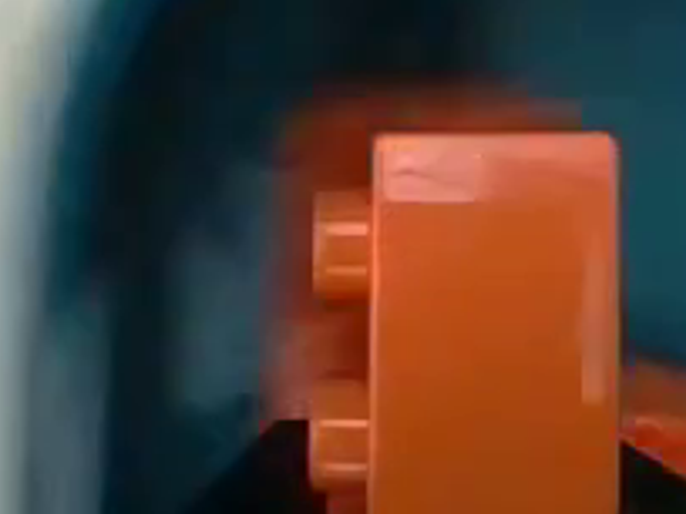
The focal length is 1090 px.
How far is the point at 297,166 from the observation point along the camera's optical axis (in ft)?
0.544

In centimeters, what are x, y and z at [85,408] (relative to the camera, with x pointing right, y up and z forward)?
(-4.2, -2.5, 17.6)

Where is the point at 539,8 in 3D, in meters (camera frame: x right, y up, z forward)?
(0.029, 0.037, 0.163)

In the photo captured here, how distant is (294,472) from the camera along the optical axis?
3.57 inches

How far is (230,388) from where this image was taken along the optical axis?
180 mm

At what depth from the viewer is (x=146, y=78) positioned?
6.12 inches

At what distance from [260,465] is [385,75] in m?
0.085

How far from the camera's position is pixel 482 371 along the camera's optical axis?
0.260ft

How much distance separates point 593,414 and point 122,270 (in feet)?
0.336

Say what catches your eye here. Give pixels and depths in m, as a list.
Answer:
- orange block (489, 475): 0.079 m

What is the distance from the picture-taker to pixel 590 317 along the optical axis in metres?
0.080

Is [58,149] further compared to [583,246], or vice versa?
[58,149]

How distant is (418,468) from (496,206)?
0.065 feet

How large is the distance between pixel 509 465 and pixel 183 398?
10.7 centimetres

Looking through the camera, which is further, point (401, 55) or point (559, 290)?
point (401, 55)

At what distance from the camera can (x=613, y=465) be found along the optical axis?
0.080 m

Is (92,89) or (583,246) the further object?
(92,89)

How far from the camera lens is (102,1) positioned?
15.0 cm
